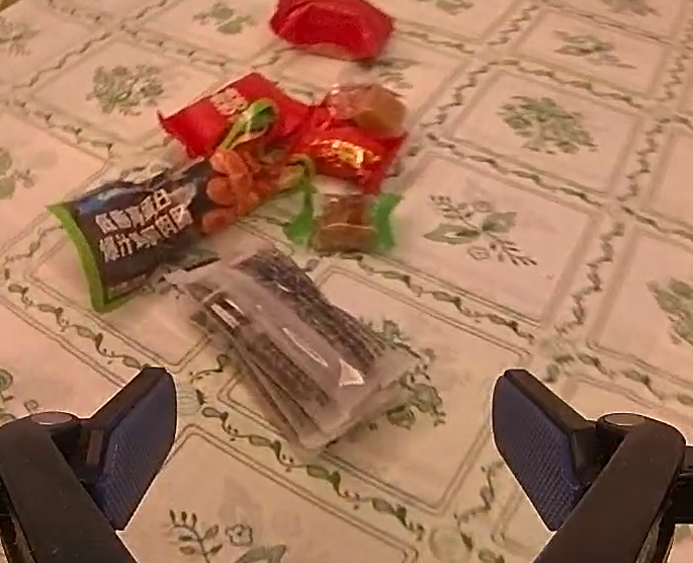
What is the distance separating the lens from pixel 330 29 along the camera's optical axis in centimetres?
39.6

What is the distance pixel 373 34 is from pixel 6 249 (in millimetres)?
221

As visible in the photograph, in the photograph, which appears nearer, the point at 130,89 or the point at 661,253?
the point at 661,253

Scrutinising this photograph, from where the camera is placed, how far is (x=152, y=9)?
445 millimetres

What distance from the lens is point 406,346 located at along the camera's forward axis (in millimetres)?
272

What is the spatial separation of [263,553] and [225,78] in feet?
0.856

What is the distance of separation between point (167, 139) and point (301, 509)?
0.655 feet

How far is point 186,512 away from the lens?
0.737ft

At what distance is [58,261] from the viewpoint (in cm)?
29.4

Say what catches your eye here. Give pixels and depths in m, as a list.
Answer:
- black-and-green bag [144,227]: 0.282 m
- small green-wrapped candy [346,222]: 0.297 m
- lone red packet [333,21]: 0.394 m

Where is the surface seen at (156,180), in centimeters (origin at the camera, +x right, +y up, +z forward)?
(-7.5, 3.9, 29.1)

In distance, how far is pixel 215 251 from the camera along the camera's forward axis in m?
0.302

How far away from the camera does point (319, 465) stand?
239 mm

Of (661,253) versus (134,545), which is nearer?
(134,545)

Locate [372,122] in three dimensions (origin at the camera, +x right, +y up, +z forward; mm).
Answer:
(12, 71, 336)

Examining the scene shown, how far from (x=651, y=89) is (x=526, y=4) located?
0.114 metres

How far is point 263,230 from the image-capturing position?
1.023 feet

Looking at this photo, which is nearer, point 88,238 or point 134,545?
point 134,545
